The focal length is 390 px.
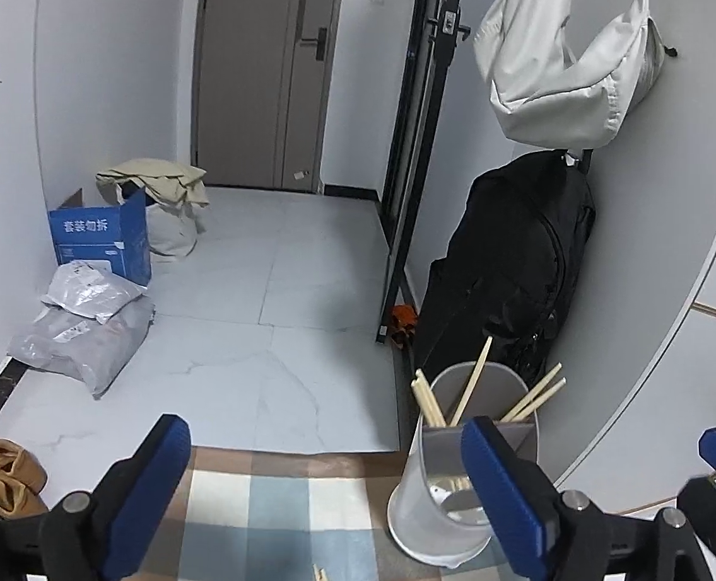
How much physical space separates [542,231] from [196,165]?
83.65 inches

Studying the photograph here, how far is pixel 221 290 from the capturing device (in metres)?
1.275

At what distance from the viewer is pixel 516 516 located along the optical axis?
0.069 metres

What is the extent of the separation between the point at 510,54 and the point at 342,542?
1.770ft

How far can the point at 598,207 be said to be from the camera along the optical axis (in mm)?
465

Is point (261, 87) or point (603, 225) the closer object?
point (603, 225)

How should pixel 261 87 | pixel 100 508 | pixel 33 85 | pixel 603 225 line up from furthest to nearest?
pixel 261 87, pixel 33 85, pixel 603 225, pixel 100 508

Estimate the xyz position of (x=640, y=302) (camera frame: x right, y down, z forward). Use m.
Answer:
(0.343, 0.007, 0.379)

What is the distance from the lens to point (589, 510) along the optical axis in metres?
0.062

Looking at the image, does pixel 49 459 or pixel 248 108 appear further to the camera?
pixel 248 108

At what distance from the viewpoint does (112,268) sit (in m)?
1.011

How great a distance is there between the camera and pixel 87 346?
2.576 feet

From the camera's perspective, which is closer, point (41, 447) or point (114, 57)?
point (41, 447)

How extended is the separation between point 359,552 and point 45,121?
127.4cm

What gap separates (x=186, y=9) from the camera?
155.2 centimetres

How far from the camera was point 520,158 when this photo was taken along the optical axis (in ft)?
1.680

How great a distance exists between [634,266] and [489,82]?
27.9cm

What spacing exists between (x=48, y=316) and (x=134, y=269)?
1.061 ft

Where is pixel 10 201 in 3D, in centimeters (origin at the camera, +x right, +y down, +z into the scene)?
(-88.4, -25.9, 68.5)

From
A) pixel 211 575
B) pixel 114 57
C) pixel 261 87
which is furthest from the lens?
pixel 261 87

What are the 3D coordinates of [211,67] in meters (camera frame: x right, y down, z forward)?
(-0.778, -1.272, 1.805)

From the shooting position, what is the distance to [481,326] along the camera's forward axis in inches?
20.30

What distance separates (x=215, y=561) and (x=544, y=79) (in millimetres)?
567
